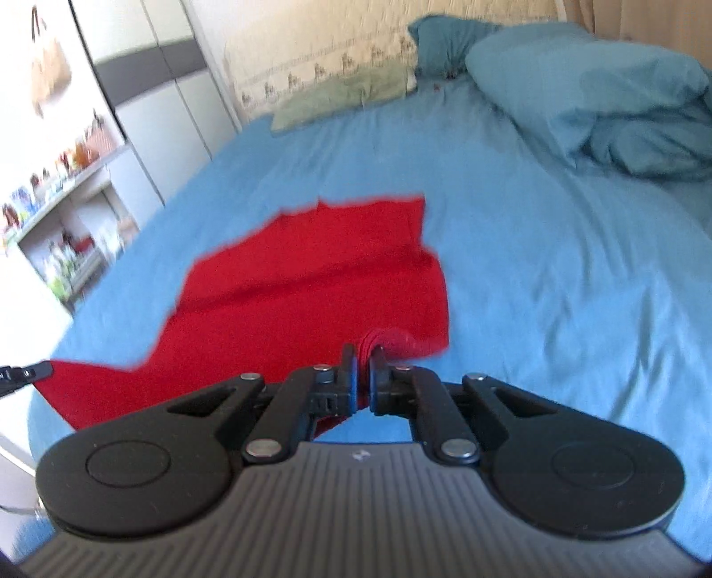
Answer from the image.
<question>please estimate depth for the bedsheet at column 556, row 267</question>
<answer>That's 37.0 cm.</answer>
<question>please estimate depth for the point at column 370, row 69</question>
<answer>That's 130.0 cm.</answer>
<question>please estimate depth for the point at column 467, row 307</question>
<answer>That's 37.3 cm.</answer>
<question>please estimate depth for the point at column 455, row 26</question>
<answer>That's 113.4 cm.</answer>
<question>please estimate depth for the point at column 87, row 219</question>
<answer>That's 105.4 cm.</answer>
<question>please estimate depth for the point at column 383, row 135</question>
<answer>That's 90.7 cm.</answer>
